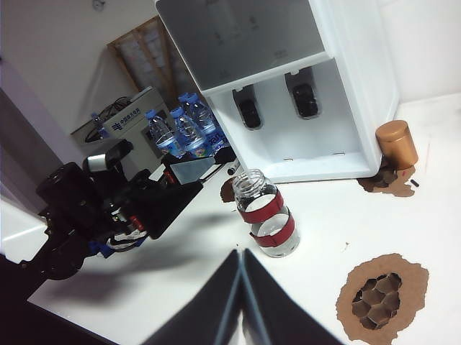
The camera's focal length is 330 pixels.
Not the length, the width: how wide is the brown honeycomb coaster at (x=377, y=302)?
The brown honeycomb coaster at (x=377, y=302): about 1.7 inches.
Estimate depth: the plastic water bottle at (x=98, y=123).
Maybe 93.5 inches.
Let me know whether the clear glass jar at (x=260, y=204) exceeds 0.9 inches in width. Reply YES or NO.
YES
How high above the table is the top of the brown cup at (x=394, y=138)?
It reaches 2.4 inches.
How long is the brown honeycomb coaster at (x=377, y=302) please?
My estimate is 2.5 inches.
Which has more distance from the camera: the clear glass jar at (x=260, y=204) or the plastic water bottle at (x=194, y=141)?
The plastic water bottle, I'd say.
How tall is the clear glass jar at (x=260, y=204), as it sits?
It's 4.9 inches tall.
